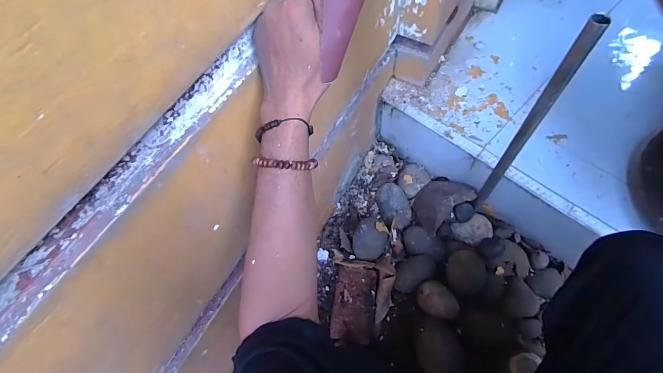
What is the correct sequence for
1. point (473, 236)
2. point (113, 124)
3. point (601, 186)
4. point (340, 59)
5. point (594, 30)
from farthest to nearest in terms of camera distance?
1. point (473, 236)
2. point (601, 186)
3. point (594, 30)
4. point (340, 59)
5. point (113, 124)

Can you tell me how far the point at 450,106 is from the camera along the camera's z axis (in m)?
0.824

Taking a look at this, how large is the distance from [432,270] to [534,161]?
0.311 metres

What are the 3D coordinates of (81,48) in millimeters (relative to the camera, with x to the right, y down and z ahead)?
(-155, -86, 223)

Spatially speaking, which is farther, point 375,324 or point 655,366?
point 375,324

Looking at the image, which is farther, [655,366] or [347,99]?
[347,99]

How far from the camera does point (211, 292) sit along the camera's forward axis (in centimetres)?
50.7

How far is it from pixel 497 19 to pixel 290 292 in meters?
0.949

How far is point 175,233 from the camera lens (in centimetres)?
39.6

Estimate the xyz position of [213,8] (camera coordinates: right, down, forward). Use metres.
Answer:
(-0.100, -0.150, 0.304)

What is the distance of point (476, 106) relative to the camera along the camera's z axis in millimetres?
813

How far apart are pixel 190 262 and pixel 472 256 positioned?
566 mm

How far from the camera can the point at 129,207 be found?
314 millimetres

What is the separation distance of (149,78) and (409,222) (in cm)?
70.0

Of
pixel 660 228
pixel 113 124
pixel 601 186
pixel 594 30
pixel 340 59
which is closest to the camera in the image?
pixel 113 124

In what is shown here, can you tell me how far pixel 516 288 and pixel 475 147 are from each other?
320mm

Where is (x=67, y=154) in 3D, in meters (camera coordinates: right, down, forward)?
(-0.179, -0.022, 0.244)

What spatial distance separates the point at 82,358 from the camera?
1.106ft

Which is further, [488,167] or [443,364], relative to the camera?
[488,167]

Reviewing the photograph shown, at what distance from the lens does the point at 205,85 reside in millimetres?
358

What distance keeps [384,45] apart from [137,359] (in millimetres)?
666

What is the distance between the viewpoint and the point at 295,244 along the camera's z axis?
0.372 m

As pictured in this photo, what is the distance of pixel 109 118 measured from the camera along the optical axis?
259mm
